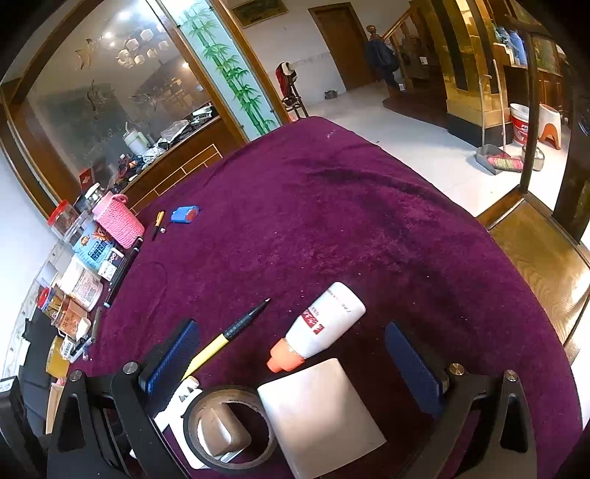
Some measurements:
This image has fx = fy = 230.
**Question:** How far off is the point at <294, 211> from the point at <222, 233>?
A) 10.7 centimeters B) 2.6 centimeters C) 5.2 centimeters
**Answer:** A

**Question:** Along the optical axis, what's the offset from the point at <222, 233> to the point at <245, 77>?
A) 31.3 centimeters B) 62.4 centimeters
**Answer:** B

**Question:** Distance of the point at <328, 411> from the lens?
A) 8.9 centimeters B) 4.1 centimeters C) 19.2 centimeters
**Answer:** A

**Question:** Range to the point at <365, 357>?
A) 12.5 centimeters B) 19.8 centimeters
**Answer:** A

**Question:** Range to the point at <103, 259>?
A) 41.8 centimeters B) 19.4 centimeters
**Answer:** A

